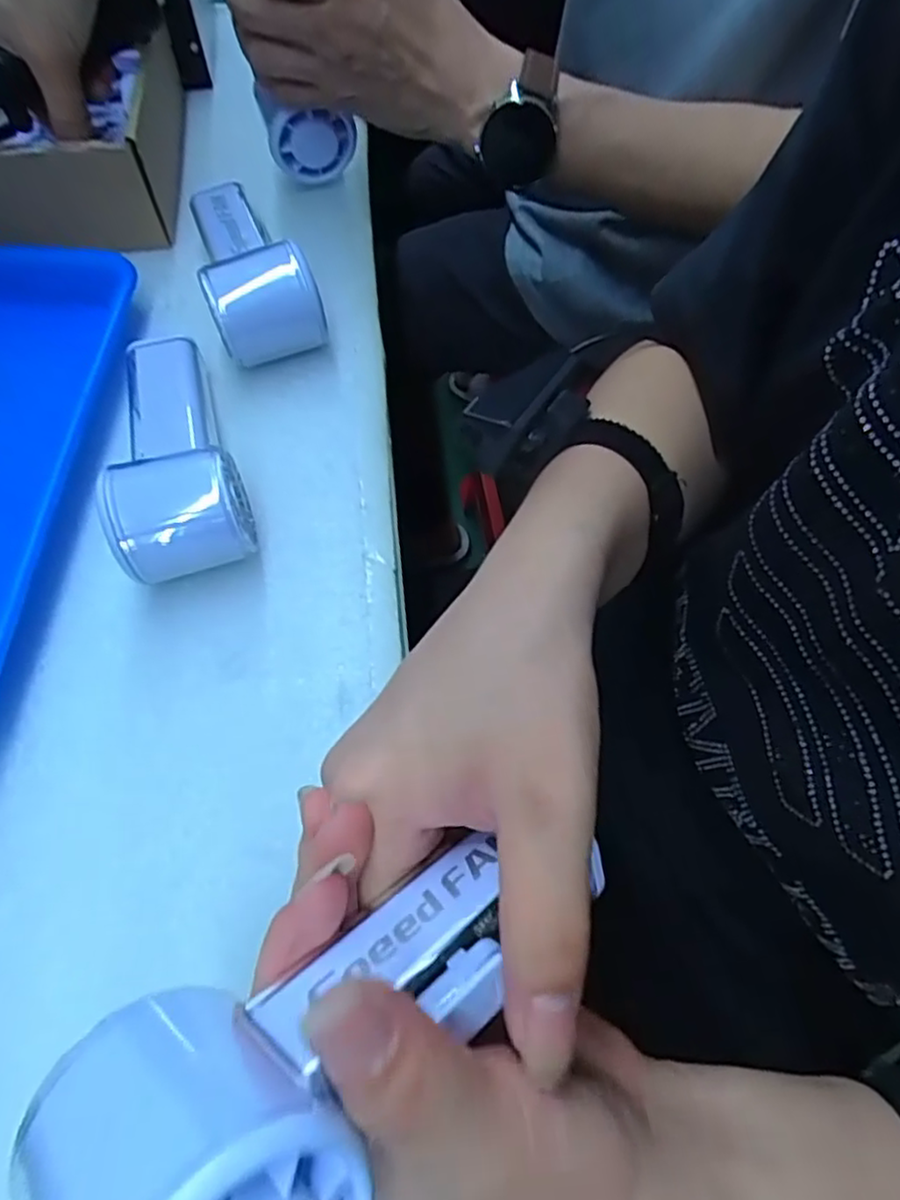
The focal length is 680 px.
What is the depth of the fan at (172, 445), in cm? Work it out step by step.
Endpoints: (131, 344), (206, 571)
True size ≈ 12.4 cm
Size in the image = √((206 - 131)² + (571 - 344)²) = 239 px
Depth = focal length · true size / size in the image = 680 · 12.4 / 239 = 35.3 cm
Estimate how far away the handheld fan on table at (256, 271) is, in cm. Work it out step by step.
Endpoints: (219, 184), (288, 358)
True size ≈ 11.5 cm
Size in the image = √((288 - 219)² + (358 - 184)²) = 187 px
Depth = focal length · true size / size in the image = 680 · 11.5 / 187 = 41.8 cm
